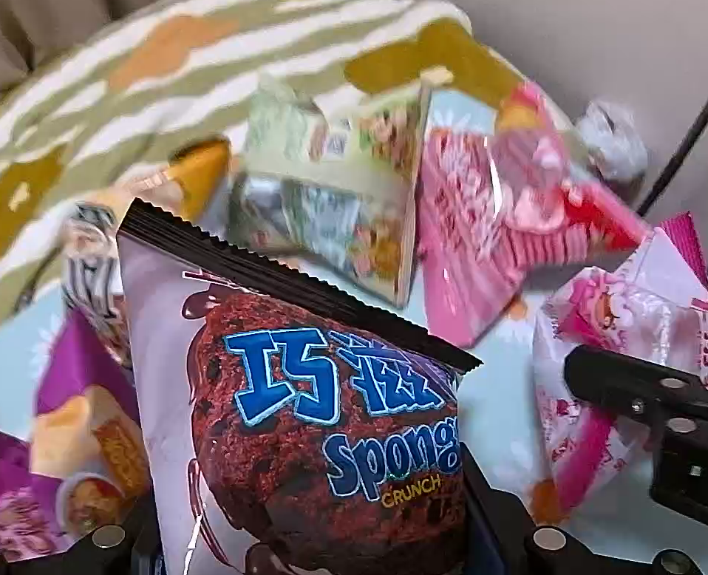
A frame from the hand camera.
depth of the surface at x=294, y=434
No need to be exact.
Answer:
0.07 meters
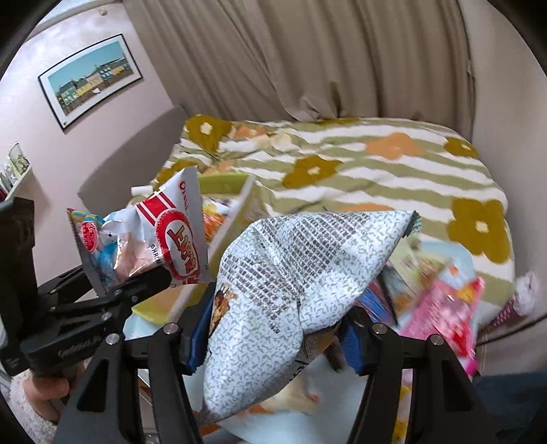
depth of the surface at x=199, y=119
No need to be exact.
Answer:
1.03 meters
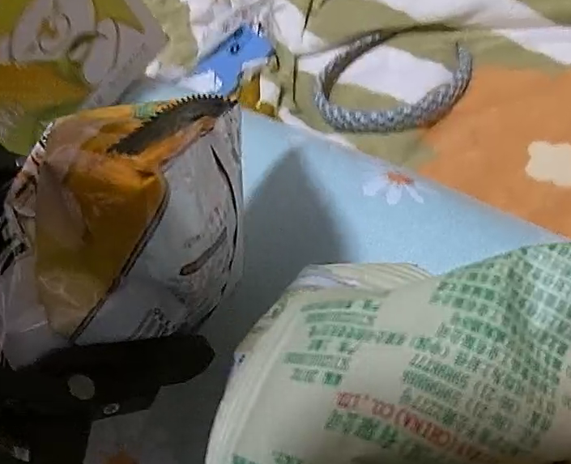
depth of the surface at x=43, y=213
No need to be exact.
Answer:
0.10 meters
